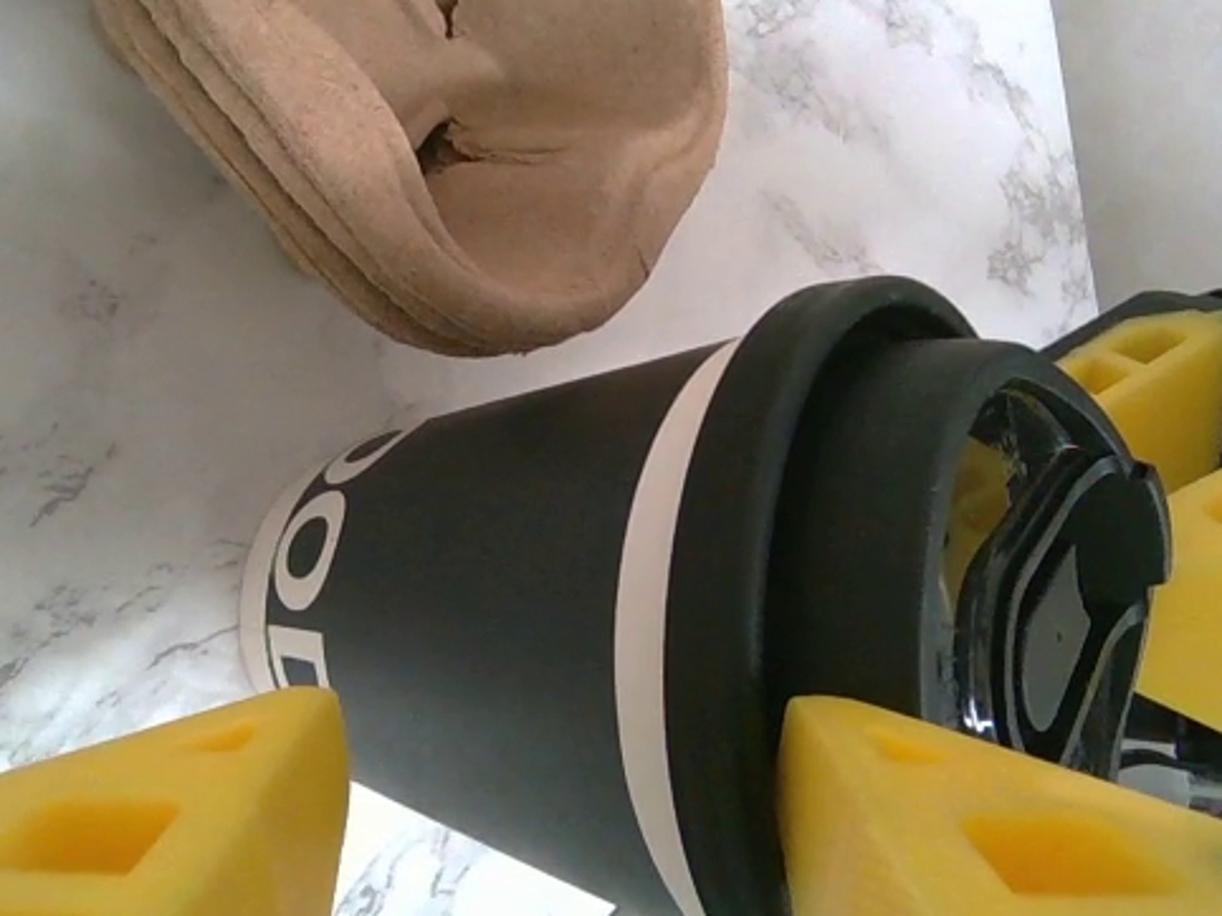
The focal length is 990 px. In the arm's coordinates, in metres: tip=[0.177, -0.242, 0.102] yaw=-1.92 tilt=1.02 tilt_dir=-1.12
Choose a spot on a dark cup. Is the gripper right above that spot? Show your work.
Dark cup: pixel (487, 618)
Going straight down, the gripper lands at: (128, 670)
Error right in the picture ≈ 0.017 m
Error up in the picture ≈ 0.011 m
Picture right, in the arm's axes = (cos(yaw), sin(yaw)) = (cos(-1.92), sin(-1.92)) = (-0.342, -0.940)
Picture up, in the arm's axes = (-sin(yaw), cos(yaw)) = (0.940, -0.342)
Move = error right × picture right + error up × picture up = 0.017 × (-0.342, -0.940) + 0.011 × (0.940, -0.342) = (0.005, -0.020) m
Target = tip + move = (0.177, -0.242) + (0.005, -0.020) = (0.182, -0.262) m
Distance to move = √(0.005² + (-0.020)²) = 0.021 m
Lined up (within 0.02 m)? 0.021 ≥ 0.02, so no
